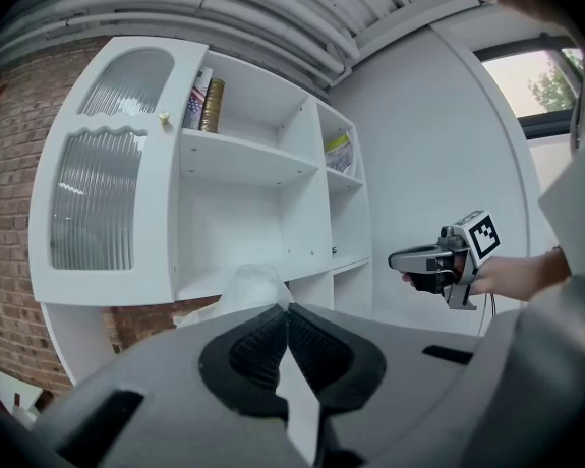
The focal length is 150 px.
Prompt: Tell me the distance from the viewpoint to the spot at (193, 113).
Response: 25.3 cm

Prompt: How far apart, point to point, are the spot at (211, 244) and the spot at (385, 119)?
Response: 123.8 cm

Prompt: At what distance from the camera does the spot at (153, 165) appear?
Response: 18.6 cm

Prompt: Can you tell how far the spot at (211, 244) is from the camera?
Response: 47.3 cm

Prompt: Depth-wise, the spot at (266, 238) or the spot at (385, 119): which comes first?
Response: the spot at (266, 238)

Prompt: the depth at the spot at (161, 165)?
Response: 19.5 cm

